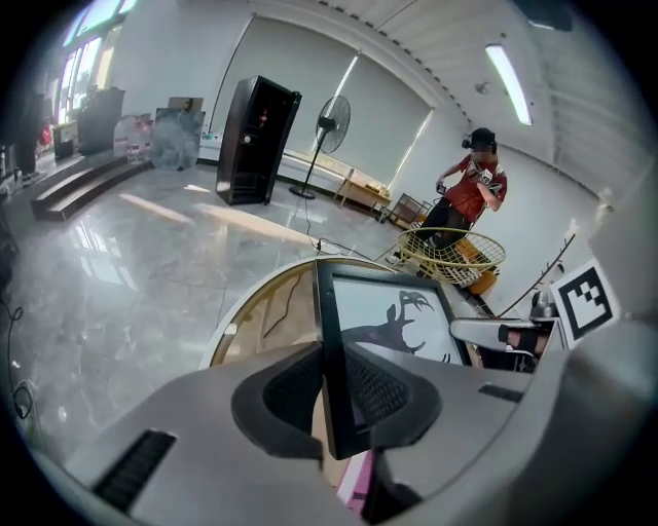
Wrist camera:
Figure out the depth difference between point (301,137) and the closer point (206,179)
0.67 metres.

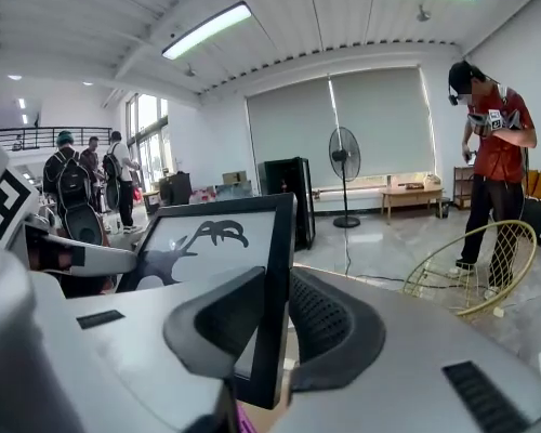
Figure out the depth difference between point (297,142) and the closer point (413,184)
0.83 metres.

